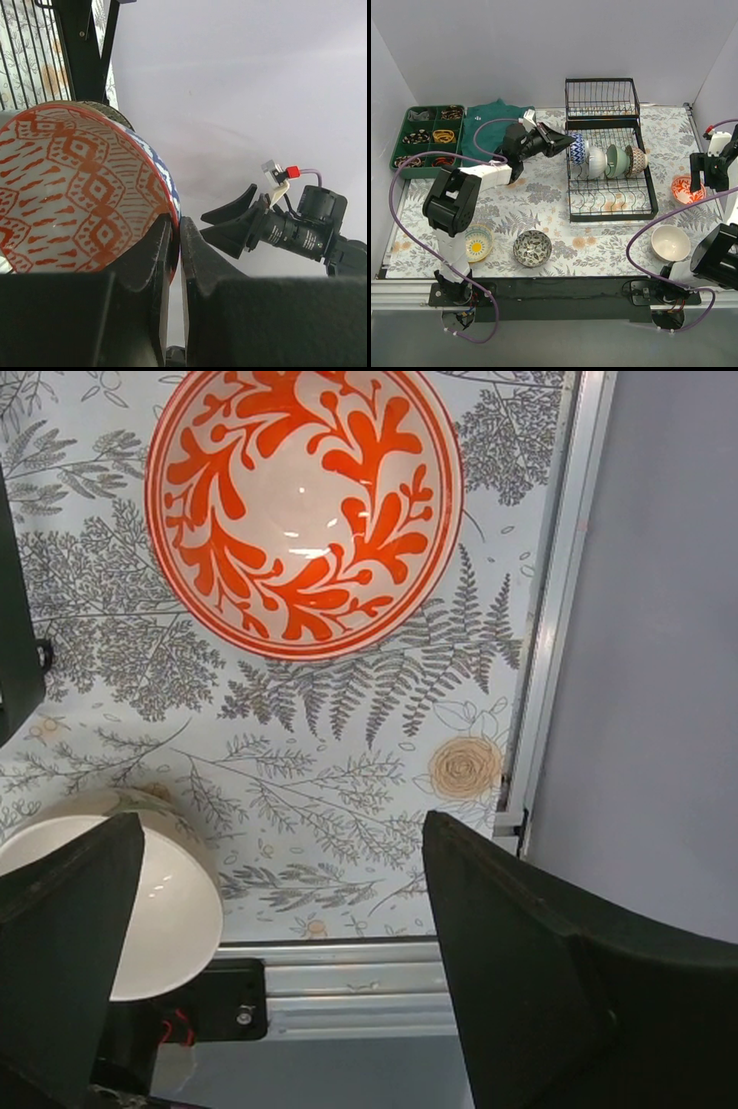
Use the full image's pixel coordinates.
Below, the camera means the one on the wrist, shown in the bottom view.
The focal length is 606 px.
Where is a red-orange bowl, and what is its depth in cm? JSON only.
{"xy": [301, 510], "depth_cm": 25.8}
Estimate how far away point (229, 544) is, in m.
0.257
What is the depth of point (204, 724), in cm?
31.8
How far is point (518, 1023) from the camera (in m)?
0.088
